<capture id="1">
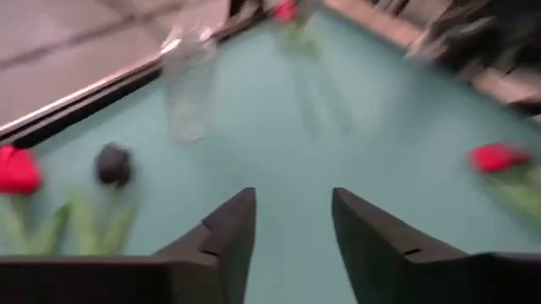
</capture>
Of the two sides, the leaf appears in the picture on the left.
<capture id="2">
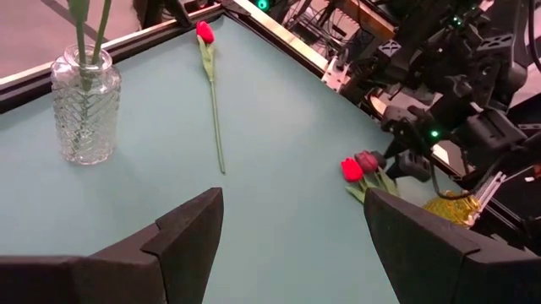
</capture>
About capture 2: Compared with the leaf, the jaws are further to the left in the image.
